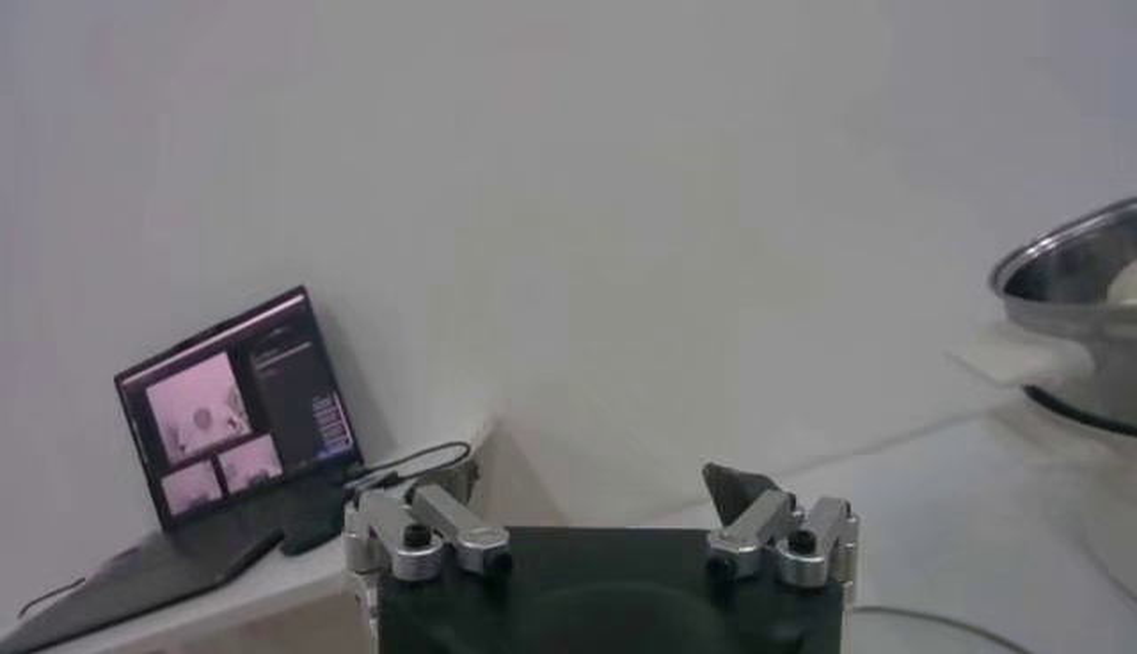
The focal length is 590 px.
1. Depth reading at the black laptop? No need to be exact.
Close to 81 cm.
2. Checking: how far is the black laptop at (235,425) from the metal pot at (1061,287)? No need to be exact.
roughly 93 cm
